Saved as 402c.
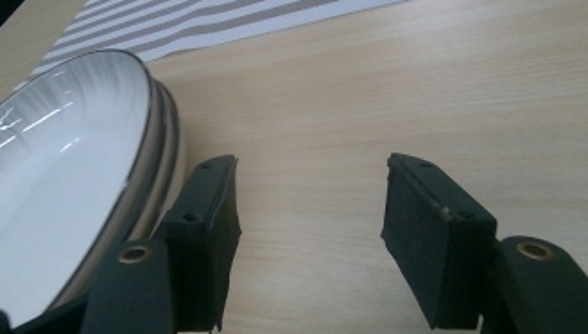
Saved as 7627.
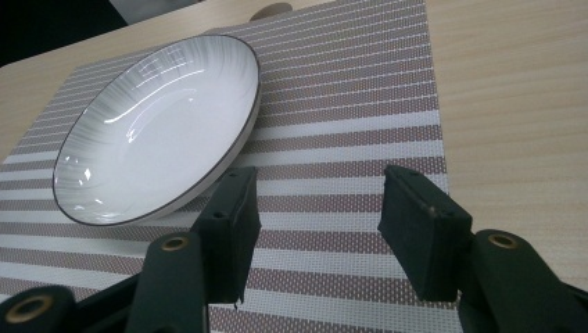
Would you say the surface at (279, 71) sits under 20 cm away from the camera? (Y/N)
N.
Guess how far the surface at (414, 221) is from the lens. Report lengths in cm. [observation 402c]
8.4 cm.
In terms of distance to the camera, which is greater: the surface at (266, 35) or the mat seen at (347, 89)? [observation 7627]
The surface at (266, 35).
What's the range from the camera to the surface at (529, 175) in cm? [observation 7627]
15.0 cm.
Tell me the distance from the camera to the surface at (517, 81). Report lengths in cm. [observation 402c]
15.6 cm.
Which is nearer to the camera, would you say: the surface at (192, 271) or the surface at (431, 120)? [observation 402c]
The surface at (192, 271).
